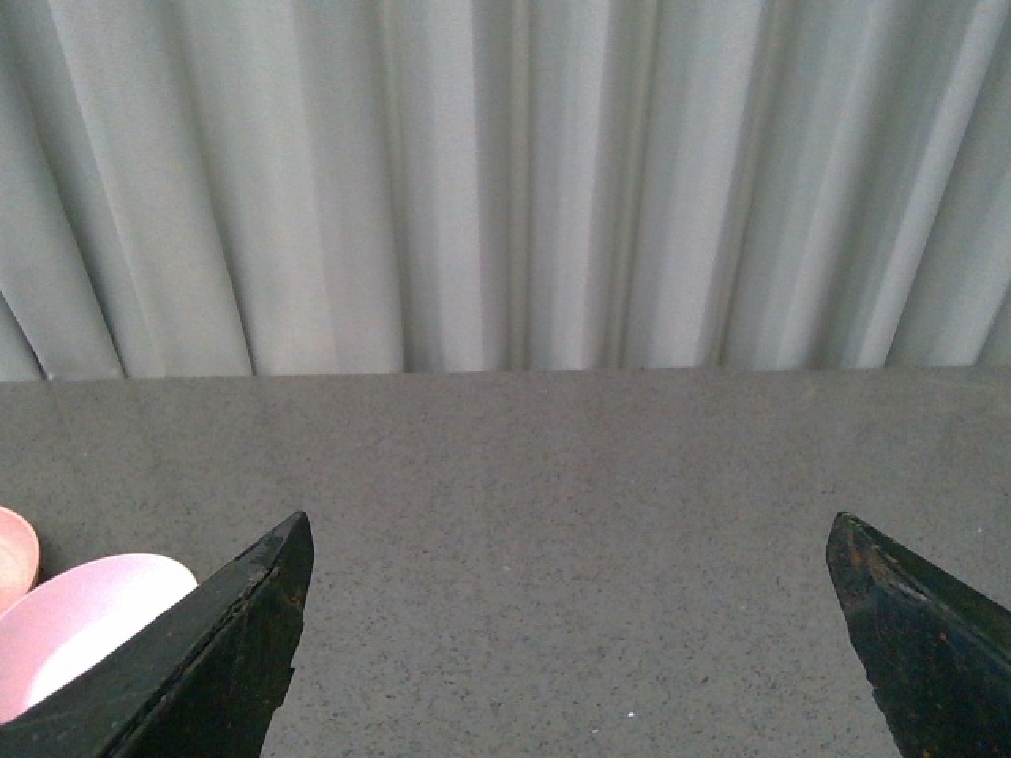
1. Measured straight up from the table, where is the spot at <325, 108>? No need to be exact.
Around 29cm
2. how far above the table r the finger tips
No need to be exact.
Around 28cm
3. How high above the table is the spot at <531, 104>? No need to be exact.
Around 28cm
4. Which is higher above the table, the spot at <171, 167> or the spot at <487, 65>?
The spot at <487, 65>
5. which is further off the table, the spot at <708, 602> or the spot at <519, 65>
The spot at <519, 65>
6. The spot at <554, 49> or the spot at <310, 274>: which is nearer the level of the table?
The spot at <310, 274>
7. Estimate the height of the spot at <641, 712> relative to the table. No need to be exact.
Around 0cm
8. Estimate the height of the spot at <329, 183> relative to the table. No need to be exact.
Around 22cm
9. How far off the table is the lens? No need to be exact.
Around 35cm
